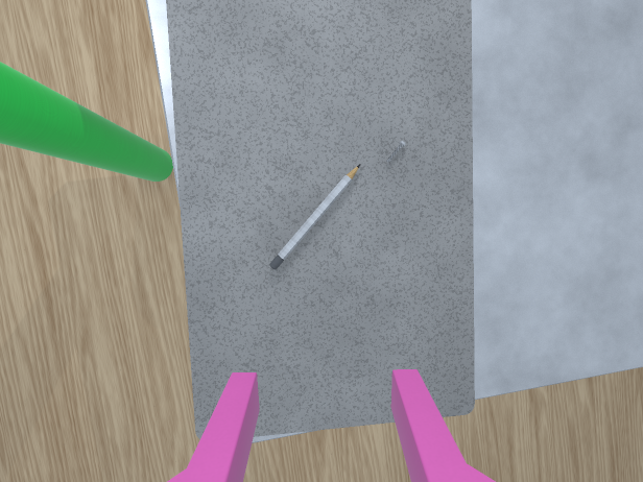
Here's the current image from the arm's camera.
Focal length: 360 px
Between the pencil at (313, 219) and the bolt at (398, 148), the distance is 4.0 inches.
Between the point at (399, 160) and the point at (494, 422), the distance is 44.0 inches.
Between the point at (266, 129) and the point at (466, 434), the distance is 46.0 inches.
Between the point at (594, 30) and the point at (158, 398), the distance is 45.8 inches.
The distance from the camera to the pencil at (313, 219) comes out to 12.6 inches.
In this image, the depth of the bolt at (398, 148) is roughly 12.9 inches.
